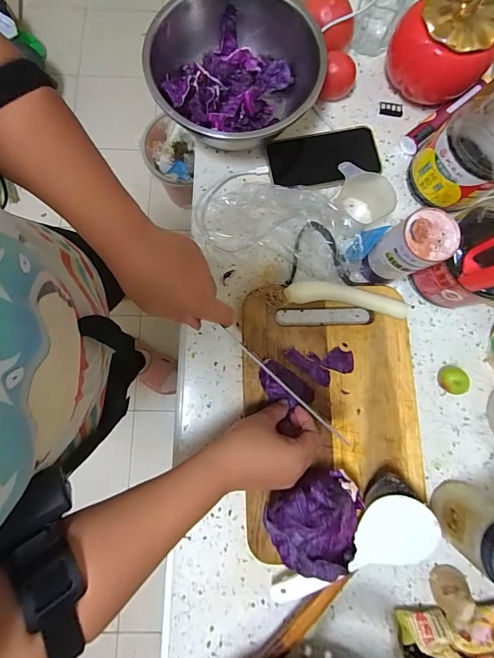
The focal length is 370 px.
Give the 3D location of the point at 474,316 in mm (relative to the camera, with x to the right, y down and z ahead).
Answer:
(292, -22, 483)

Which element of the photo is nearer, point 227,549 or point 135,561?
point 135,561

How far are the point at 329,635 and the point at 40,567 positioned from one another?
0.347 metres

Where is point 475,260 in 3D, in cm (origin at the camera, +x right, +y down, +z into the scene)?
(23.2, -7.5, 37.2)

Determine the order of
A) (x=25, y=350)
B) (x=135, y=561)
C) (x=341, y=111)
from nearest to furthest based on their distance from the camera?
(x=25, y=350), (x=135, y=561), (x=341, y=111)

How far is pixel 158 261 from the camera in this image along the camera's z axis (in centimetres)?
31.0

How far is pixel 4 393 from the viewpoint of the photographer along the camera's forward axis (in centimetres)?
22.8

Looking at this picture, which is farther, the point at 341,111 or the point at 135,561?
the point at 341,111

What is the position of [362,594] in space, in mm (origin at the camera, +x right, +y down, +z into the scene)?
(130, 289, 474)

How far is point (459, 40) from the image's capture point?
0.390m

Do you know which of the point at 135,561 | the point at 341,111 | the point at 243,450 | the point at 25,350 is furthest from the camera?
the point at 341,111

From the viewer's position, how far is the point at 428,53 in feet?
1.329

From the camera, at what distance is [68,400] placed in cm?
32.7

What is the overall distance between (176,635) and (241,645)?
7.1cm

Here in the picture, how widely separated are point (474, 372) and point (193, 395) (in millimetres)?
352

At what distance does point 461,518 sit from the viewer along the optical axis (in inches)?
16.45

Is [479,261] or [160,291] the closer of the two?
[160,291]

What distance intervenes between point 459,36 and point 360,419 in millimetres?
472

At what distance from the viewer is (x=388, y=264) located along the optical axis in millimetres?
401

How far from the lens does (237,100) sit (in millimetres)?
421

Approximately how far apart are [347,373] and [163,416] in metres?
0.921

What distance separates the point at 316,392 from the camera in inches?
18.09

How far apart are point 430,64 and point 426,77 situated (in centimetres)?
1.9
